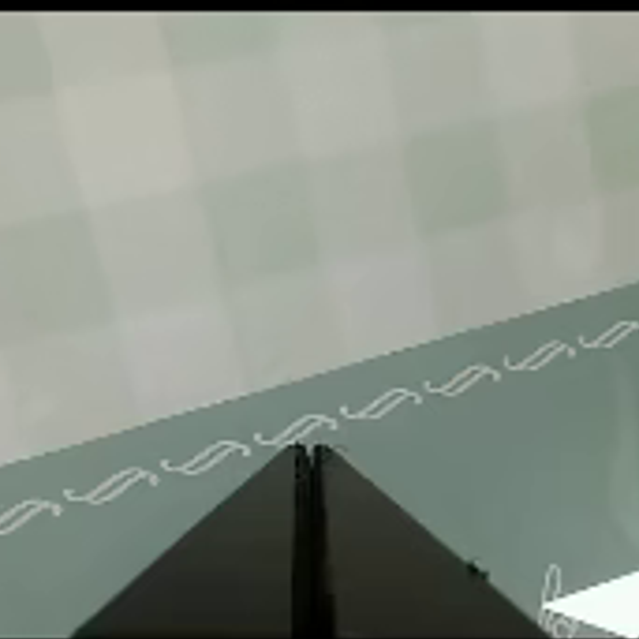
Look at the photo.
Say the depth of the spot at column 439, row 222. A rough figure will do.
Answer:
35 cm.
Of the spot at column 581, row 102 and the spot at column 46, row 472, which is a longer way from the camera?
Answer:
The spot at column 581, row 102.
What's the depth of the spot at column 293, row 76 in this frame? A rough figure will do.
Answer:
33 cm.
Give the depth of the spot at column 211, row 323 relative to the camera. A rough figure will do.
Answer:
33 cm.
How far does the camera sit from the spot at column 110, row 61? A rough figure will do.
Answer:
31 cm.
Quick one: depth of the spot at column 24, row 525? A rough figure will do.
Answer:
31 cm.
What distance separates the spot at column 46, row 472 from the spot at column 439, row 222? A rough figure will do.
Answer:
17 cm.
